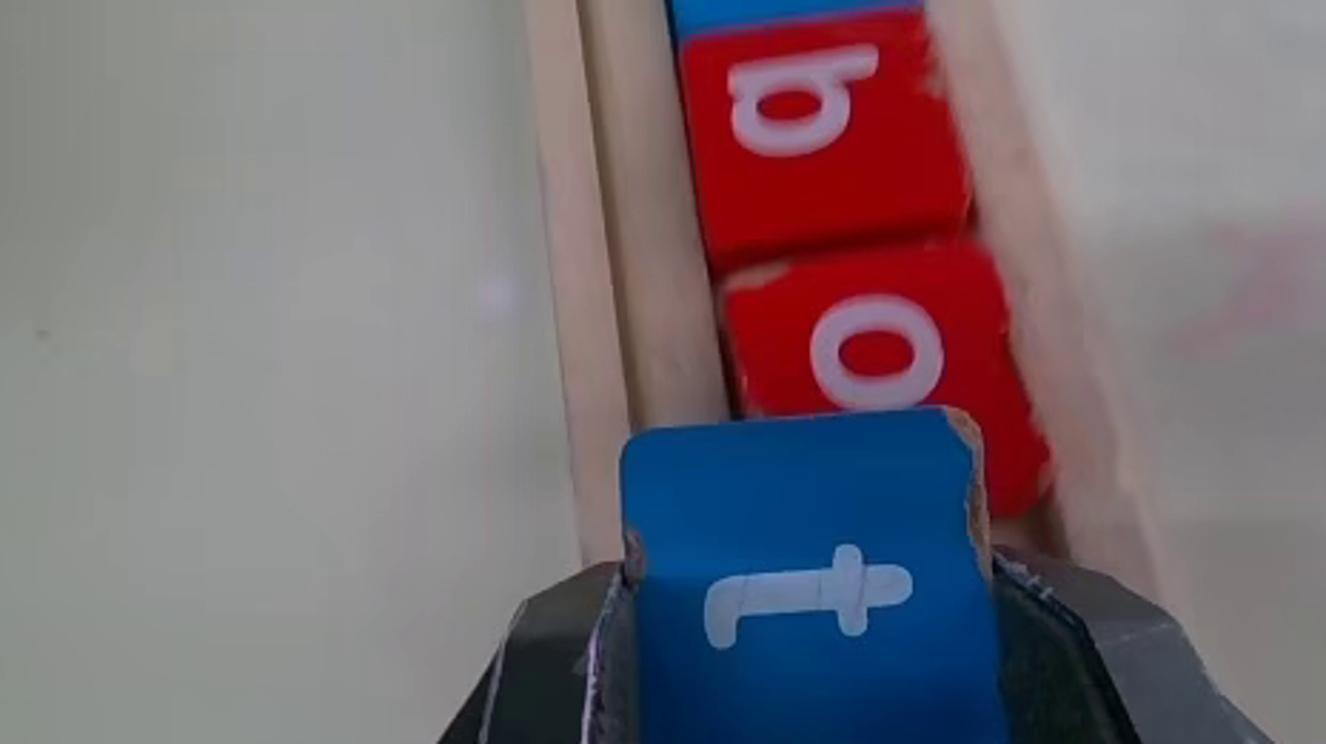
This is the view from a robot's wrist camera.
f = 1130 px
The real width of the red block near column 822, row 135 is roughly 3 cm.
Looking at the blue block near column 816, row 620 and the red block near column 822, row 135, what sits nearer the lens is the blue block.
